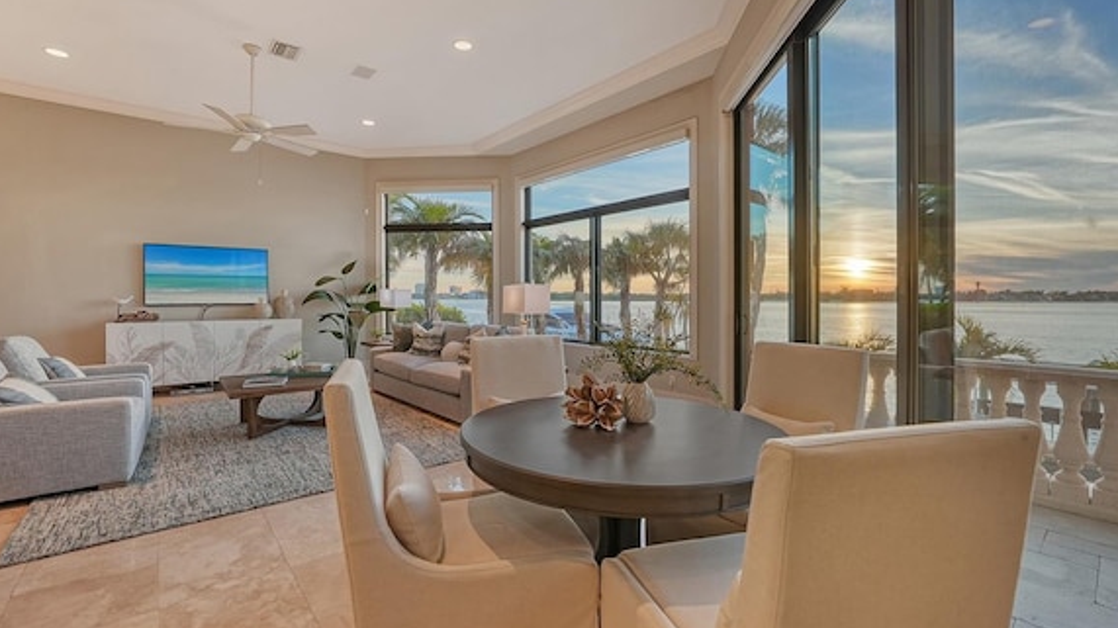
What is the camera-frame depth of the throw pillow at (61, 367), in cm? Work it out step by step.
Edge pixels: (37, 358), (85, 377)
Real span across the view: about 39.0 cm
Span in the image = sqrt((85 - 37)^2 + (377 - 358)^2) = 52 px
Focal length: about 520 px
Distance from the camera = focal length * real span / span in the image = 520 * 39.0 / 52 = 390.0 cm
